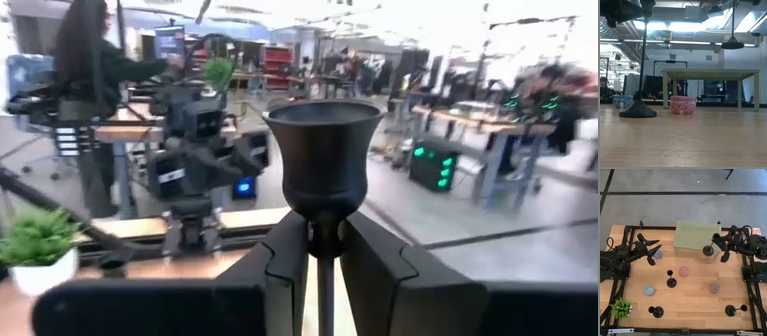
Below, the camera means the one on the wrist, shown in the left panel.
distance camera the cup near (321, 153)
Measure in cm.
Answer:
8.1 centimetres
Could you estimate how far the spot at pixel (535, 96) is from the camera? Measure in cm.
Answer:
319.7 centimetres
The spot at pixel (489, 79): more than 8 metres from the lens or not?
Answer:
No
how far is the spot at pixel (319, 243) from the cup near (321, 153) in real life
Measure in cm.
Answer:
3.0 centimetres
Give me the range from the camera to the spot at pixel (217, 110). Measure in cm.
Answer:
44.3 centimetres
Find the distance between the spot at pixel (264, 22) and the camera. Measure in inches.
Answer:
198.2 inches
